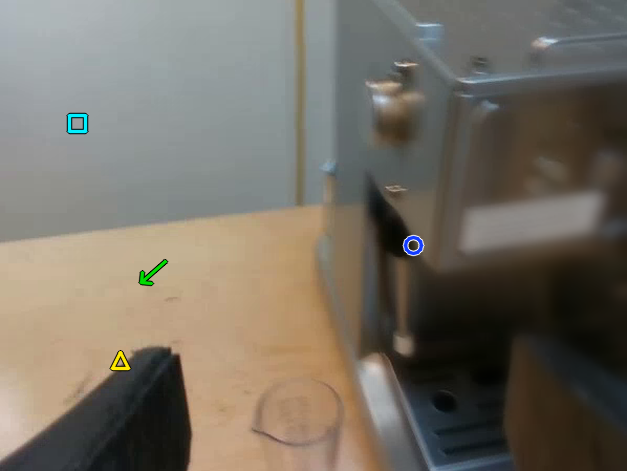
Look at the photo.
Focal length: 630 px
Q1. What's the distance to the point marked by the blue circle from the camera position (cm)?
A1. 42.7

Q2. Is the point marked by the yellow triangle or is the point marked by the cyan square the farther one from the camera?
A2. point marked by the cyan square

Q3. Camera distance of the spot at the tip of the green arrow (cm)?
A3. 66.6

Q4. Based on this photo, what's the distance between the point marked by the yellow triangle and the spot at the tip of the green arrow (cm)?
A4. 10.9

